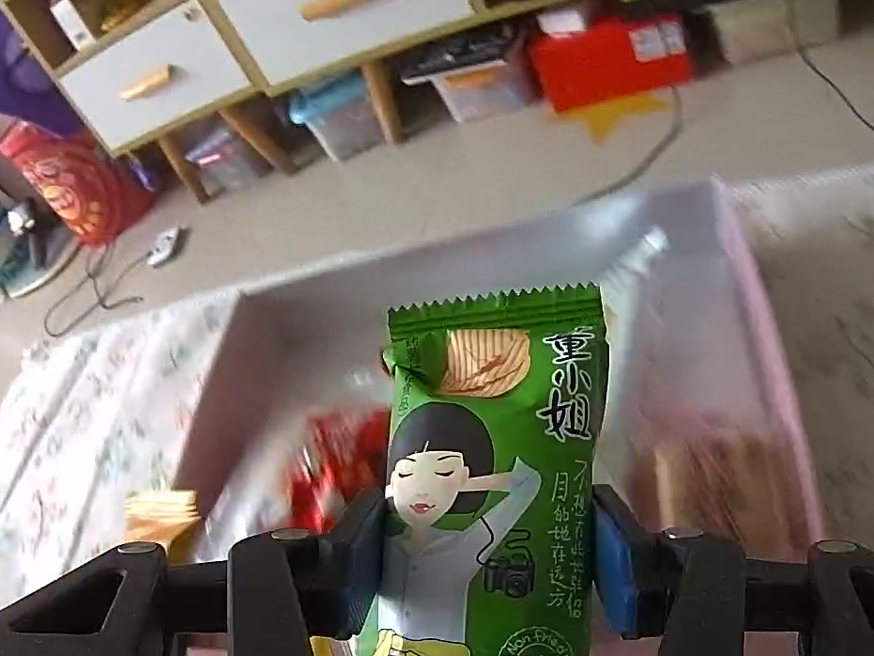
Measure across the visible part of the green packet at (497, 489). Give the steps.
Physical size ≈ 3.7 cm
Edge pixels: (388, 482), (589, 495)
Size in the image = √((589 − 388)² + (495 − 482)²) = 201 px
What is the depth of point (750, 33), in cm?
90.2
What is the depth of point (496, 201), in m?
0.957
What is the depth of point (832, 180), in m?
0.321
